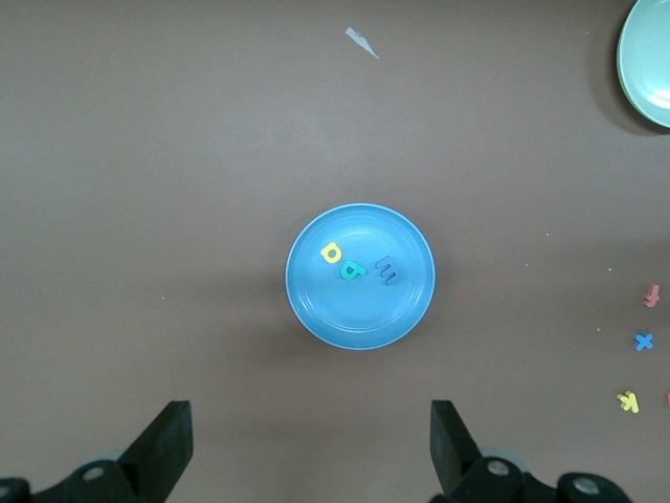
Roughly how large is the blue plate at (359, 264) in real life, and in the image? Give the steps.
Physical size ≈ 19.7 cm
Edge pixels: (286, 276), (434, 276)
Size in pixels = 434 - 286 = 148 px
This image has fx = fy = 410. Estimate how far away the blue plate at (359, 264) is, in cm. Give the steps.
Depth = focal length × physical size / size in pixels = 410 × 19.7 / 148 = 54.6 cm
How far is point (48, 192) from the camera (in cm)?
52.9
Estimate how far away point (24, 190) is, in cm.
52.7
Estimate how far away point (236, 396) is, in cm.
58.2
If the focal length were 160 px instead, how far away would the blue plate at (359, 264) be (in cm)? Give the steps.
Depth = focal length × physical size / size in pixels = 160 × 19.7 / 148 = 21.3 cm
